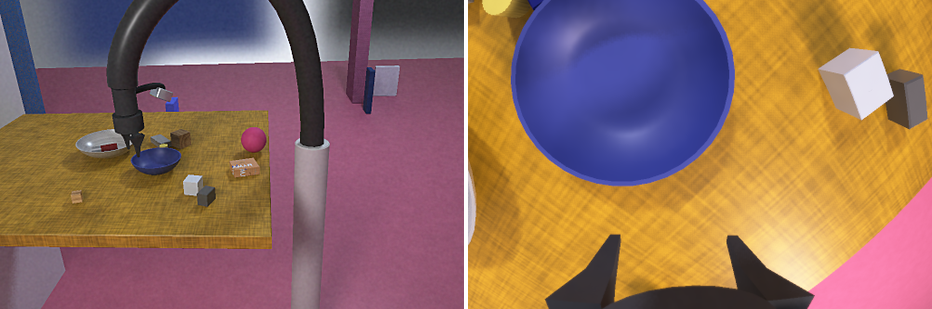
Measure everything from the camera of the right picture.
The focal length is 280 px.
Of the bowl at <622, 77> and the cap at <505, 0>, the fingers are closer to the bowl.
For a straight-on approach to the block at <907, 98>, shift the end effector seventeen centimetres to the right and seven centimetres up.
With the gripper as reference, the cube at <856, 82> sits to the right.
The approach depth from the fingertips to the block at <907, 98> is about five centimetres.
Moving straight along its axis, the tool tip reaches the level of the cube at <856, 82> after four centimetres.
